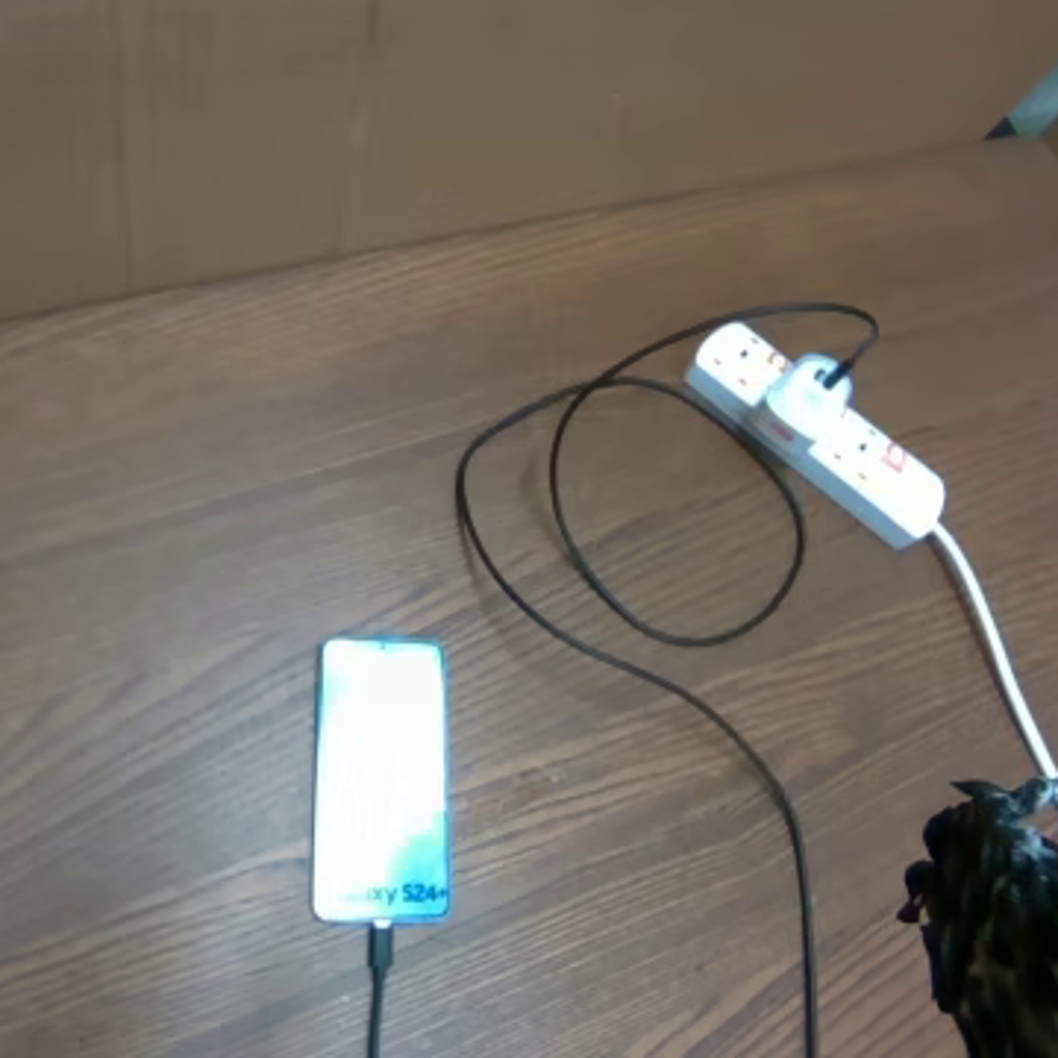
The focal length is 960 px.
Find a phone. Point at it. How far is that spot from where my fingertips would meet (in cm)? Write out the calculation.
Where the fingertips would meet: at (401, 868), depth: about 9.5 cm
Phone: at (380, 841), depth: about 53.0 cm
Ahead = object depth - fingertip depth = 53.0 - 9.5 = 43.5 cm
Right of the fingertips: about -1.6 cm
Down from the fingertips: about 13.9 cm
Total distance = sqrt(ahead^2 + right^2 + down^2) = sqrt(43.5^2 + (-1.6)^2 + 13.9^2) = 45.7 cm
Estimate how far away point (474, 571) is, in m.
0.62
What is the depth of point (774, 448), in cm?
69.7
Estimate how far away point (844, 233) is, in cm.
82.3
